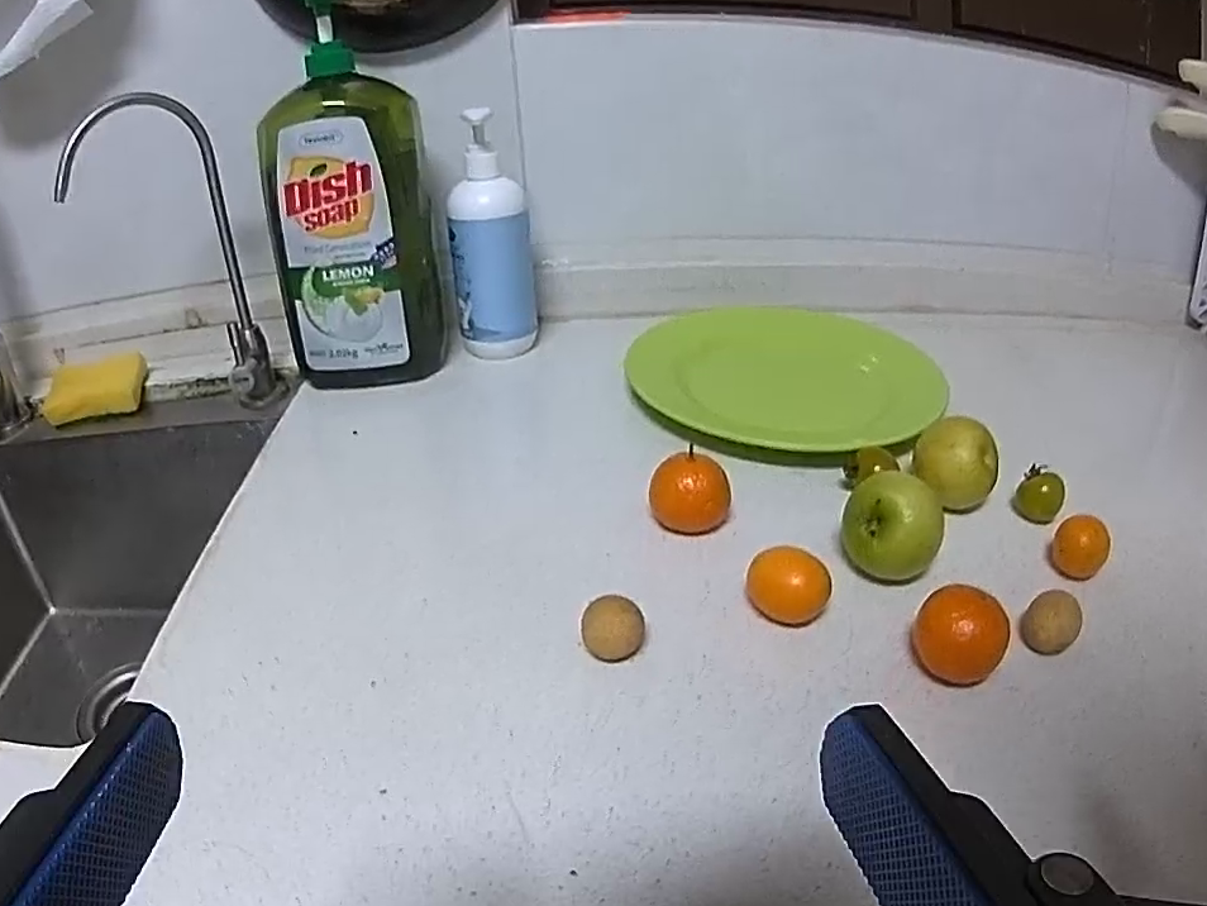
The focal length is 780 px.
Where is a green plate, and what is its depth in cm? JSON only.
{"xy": [714, 377], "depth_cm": 51.6}
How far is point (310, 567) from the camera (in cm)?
38.6
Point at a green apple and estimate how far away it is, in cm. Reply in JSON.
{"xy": [891, 525], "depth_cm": 31.5}
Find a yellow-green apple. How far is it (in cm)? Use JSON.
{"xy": [954, 462], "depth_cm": 35.3}
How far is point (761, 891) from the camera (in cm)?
21.8
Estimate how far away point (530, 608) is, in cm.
34.7
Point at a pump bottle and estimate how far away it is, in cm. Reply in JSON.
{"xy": [492, 263], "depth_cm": 54.3}
